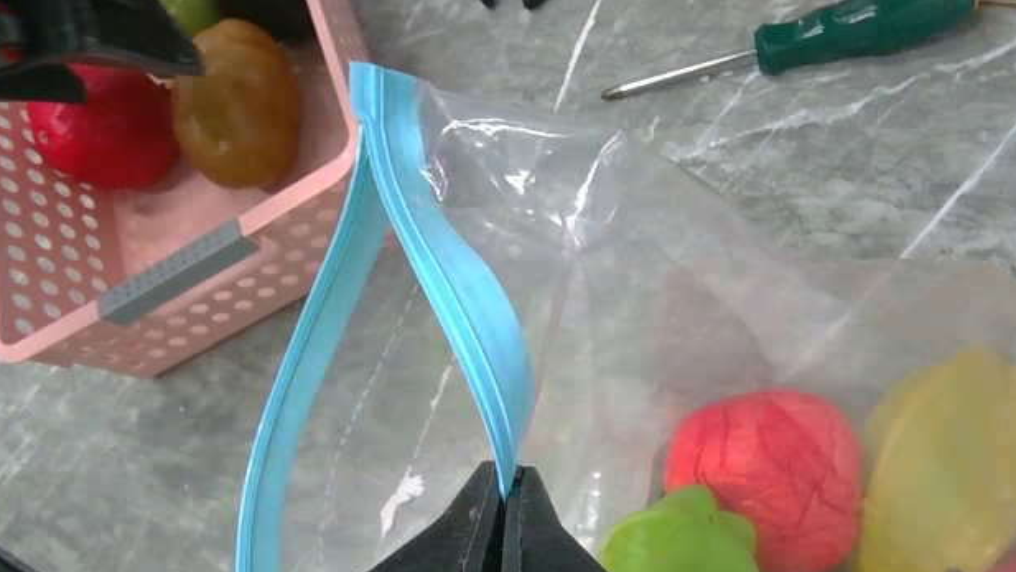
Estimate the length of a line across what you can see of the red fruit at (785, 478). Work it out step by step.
Physical size ≈ 6.5 cm
Edge pixels: (703, 407), (855, 539)
Size in pixels = √((855 - 703)² + (539 - 407)²) = 201 px
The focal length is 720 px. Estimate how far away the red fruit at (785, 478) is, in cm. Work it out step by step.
Distance from the camera = focal length · physical size / size in pixels = 720 · 6.5 / 201 = 23.3 cm
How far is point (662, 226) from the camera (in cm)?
32.1
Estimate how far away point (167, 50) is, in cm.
31.6
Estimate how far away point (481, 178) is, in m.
0.322
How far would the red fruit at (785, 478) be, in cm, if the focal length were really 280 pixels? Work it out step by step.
Distance from the camera = focal length · physical size / size in pixels = 280 · 6.5 / 201 = 9.1 cm
